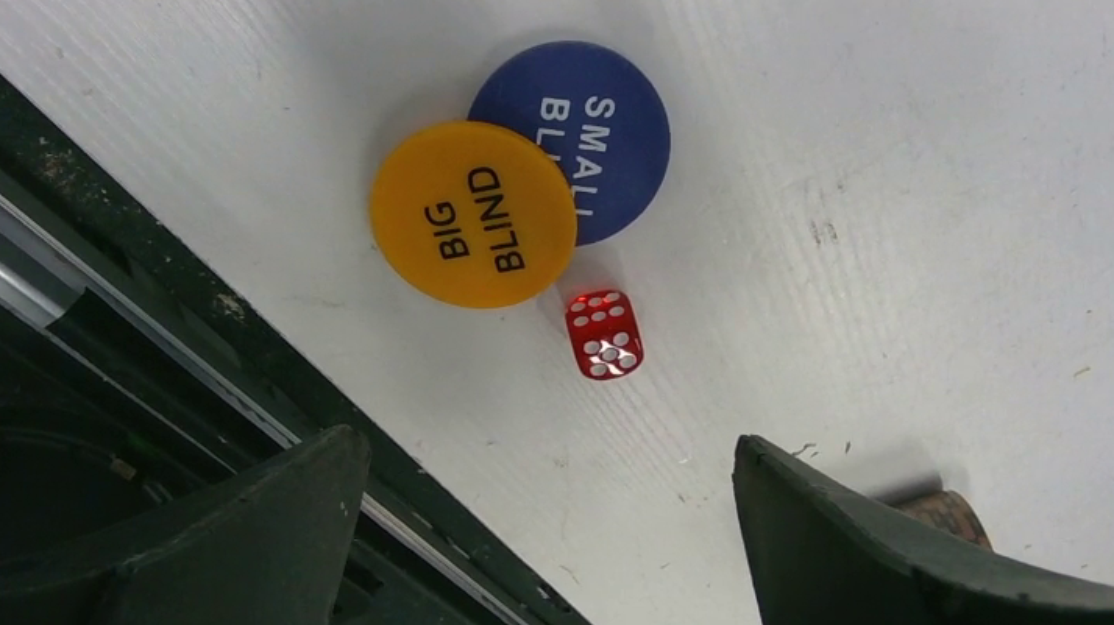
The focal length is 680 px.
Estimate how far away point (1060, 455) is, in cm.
24.7
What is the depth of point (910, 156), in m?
0.168
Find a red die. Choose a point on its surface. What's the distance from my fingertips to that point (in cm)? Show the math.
Where the fingertips would meet: pixel (545, 442), depth ≈ 14.9 cm
Red die: pixel (603, 321), depth ≈ 17.5 cm
Ahead = object depth - fingertip depth = 17.5 - 14.9 = 2.6 cm
Right of the fingertips ≈ 1.4 cm
Down from the fingertips ≈ -2.8 cm
Total distance = sqrt(ahead^2 + right^2 + down^2) = sqrt(2.6^2 + 1.4^2 + (-2.8)^2) = 4.1 cm
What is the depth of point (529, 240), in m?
0.162
